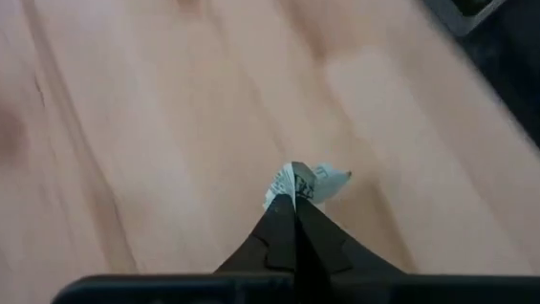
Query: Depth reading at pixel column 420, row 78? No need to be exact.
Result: roughly 20 centimeters
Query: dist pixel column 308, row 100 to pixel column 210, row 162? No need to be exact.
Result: roughly 7 centimeters
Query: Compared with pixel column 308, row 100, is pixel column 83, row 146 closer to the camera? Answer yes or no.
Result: yes
